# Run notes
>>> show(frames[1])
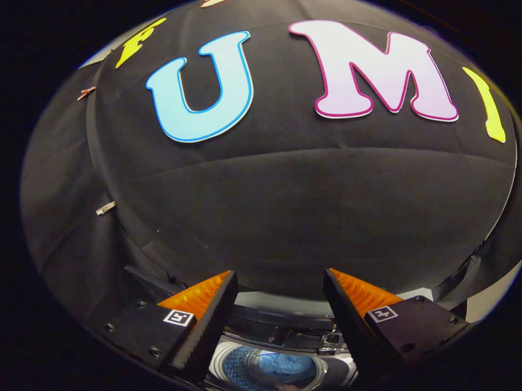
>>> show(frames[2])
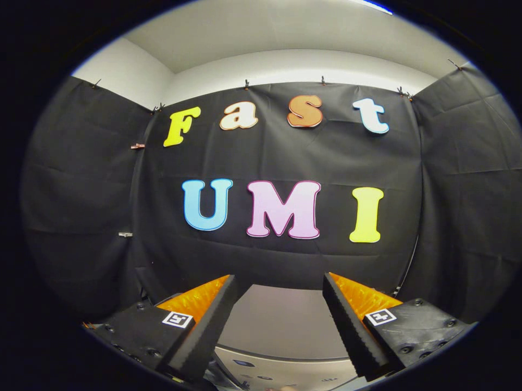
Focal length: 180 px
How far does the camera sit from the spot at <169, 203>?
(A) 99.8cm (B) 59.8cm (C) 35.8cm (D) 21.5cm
A

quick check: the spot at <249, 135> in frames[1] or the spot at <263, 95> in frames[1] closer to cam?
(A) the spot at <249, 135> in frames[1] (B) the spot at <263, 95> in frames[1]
B

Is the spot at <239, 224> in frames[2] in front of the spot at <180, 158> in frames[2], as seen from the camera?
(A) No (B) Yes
B

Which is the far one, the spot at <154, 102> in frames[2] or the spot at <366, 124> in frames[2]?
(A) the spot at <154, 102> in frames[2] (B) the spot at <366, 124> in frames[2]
A

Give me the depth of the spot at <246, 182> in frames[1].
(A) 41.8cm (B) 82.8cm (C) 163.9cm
A

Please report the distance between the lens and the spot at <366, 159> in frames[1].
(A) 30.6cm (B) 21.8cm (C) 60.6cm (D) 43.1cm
A

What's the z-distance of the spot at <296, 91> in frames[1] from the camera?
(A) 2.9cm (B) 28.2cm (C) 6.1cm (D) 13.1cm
B

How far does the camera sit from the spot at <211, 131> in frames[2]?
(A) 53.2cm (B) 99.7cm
B

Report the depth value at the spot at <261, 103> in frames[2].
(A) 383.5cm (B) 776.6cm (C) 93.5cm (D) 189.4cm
C

